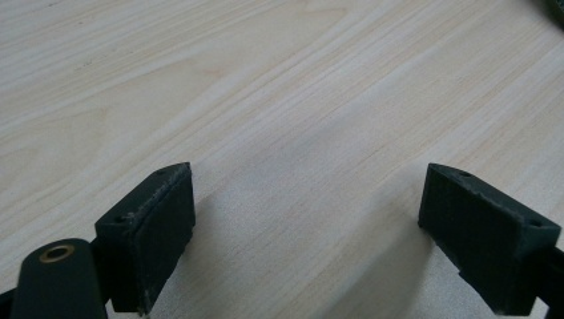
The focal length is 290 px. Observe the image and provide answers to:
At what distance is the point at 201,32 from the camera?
152 mm

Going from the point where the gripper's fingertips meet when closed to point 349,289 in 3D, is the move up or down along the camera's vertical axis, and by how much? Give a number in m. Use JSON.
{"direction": "down", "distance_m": 0.036}

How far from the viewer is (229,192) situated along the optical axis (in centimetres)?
11.2

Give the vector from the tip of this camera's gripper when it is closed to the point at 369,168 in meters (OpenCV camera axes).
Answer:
(0.026, -0.004, 0.003)

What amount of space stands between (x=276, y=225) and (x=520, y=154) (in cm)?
10.6

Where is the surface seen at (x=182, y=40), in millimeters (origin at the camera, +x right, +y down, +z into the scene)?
(-52, -62, 150)

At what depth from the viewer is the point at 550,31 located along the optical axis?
15.3 cm

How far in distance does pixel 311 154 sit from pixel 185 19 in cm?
10.6

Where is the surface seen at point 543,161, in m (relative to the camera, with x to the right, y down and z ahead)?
(0.108, 0.001, 0.118)

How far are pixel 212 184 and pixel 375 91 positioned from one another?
8.5cm

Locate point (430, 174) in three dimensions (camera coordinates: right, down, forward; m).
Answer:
(0.045, 0.005, 0.088)

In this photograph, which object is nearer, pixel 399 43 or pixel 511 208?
pixel 511 208

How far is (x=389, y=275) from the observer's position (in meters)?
0.098

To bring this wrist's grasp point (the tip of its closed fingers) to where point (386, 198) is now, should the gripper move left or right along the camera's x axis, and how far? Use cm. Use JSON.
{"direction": "right", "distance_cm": 3.0}

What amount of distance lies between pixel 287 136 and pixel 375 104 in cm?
4.3

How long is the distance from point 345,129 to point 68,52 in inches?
5.66

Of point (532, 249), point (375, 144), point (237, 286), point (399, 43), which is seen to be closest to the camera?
point (532, 249)

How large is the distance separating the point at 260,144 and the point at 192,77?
0.164 feet

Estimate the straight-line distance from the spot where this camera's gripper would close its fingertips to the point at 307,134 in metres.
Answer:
0.021

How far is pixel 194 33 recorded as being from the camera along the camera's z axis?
15.2cm

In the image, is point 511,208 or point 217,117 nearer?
point 511,208

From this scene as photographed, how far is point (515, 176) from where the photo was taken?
0.115 metres

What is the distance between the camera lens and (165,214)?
0.223ft

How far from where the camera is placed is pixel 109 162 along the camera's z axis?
4.61 inches

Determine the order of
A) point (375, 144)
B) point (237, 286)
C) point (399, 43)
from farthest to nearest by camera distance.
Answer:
1. point (399, 43)
2. point (375, 144)
3. point (237, 286)

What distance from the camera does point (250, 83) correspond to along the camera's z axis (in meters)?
0.136

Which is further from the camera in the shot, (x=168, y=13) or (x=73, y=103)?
(x=168, y=13)
